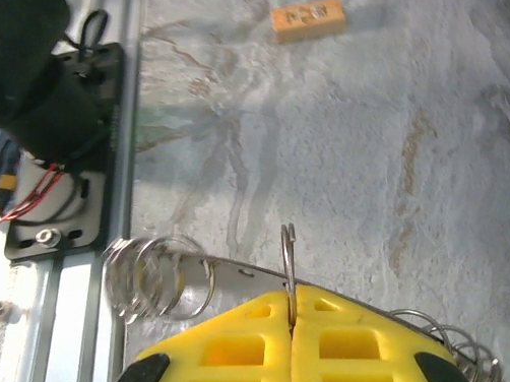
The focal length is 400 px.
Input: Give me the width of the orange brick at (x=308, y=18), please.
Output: The orange brick at (x=308, y=18): about 31 millimeters.
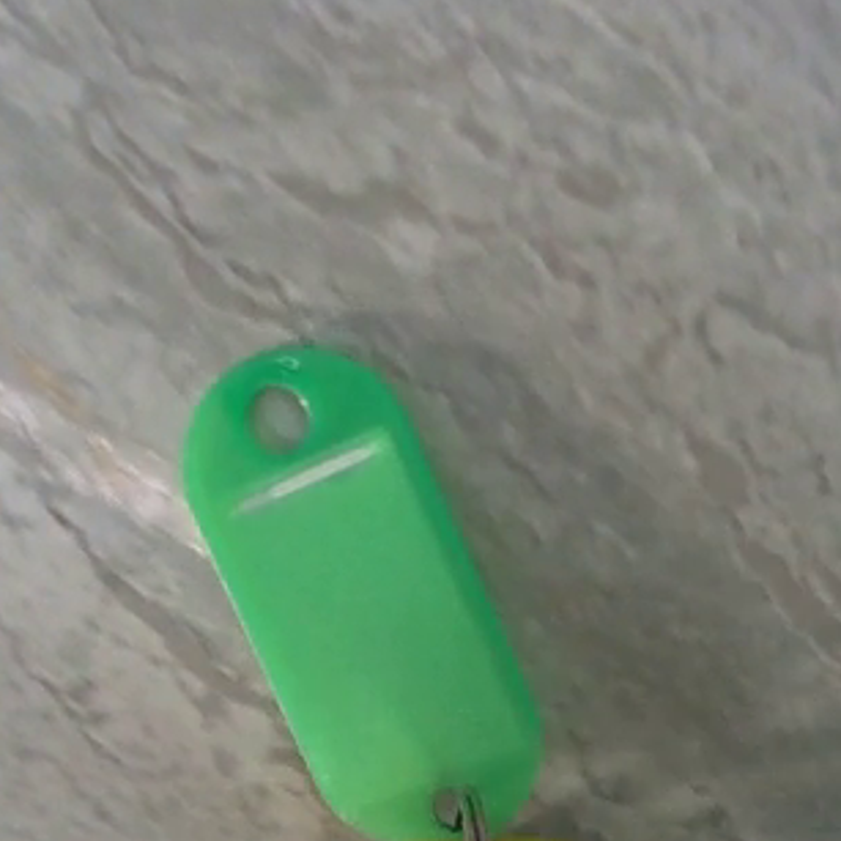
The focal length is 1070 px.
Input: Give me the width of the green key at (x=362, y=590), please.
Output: The green key at (x=362, y=590): about 22 millimeters.
